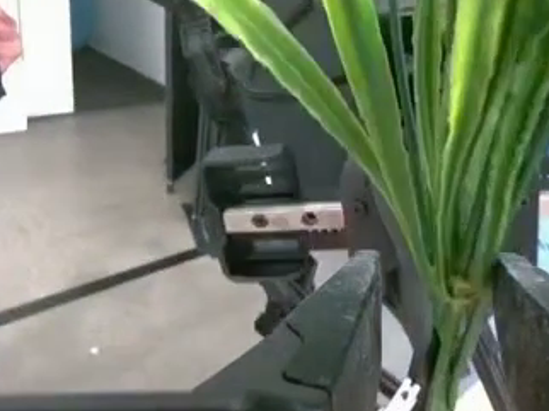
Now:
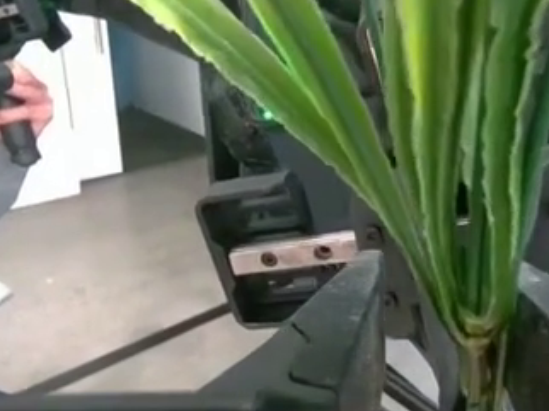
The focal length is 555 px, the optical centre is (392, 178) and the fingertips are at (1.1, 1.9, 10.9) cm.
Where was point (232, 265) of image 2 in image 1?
[225, 223]
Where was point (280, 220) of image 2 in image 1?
[271, 186]
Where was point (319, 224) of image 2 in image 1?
[306, 192]
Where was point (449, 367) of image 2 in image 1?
[423, 319]
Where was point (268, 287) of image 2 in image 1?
[253, 245]
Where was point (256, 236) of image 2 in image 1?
[249, 199]
